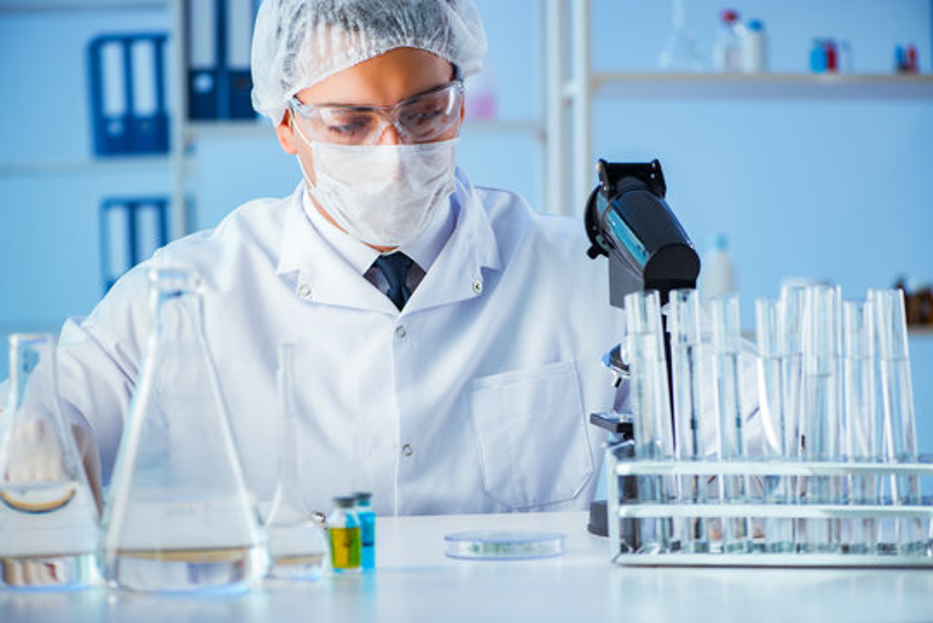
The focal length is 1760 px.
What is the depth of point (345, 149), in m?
2.027
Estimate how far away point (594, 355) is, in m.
2.150
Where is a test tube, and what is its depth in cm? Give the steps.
Pixel: (823, 412)
Opposite edges: (819, 551), (823, 288)
Size in pixels = sqrt((823 - 819)**2 + (551 - 288)**2) = 263 px
Real size ~ 20.9 cm
Distance = focal length * real size / size in pixels = 1760 * 20.9 / 263 = 139.9 cm
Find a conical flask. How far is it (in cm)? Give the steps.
Pixel: (179, 466)
Opposite edges: (172, 269), (186, 590)
Size in pixels = sqrt((186 - 172)**2 + (590 - 269)**2) = 321 px
Real size ~ 23.8 cm
Distance = focal length * real size / size in pixels = 1760 * 23.8 / 321 = 130.5 cm
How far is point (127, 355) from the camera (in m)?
2.040
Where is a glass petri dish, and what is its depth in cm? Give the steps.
Pixel: (504, 544)
Opposite edges: (447, 545), (563, 544)
Size in pixels = sqrt((563 - 447)**2 + (545 - 544)**2) = 116 px
Real size ~ 9.6 cm
Distance = focal length * real size / size in pixels = 1760 * 9.6 / 116 = 145.7 cm
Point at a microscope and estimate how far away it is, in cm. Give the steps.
Pixel: (634, 267)
Opposite edges: (630, 540), (641, 166)
Size in pixels = sqrt((641 - 630)**2 + (540 - 166)**2) = 374 px
Real size ~ 32.4 cm
Distance = focal length * real size / size in pixels = 1760 * 32.4 / 374 = 152.5 cm
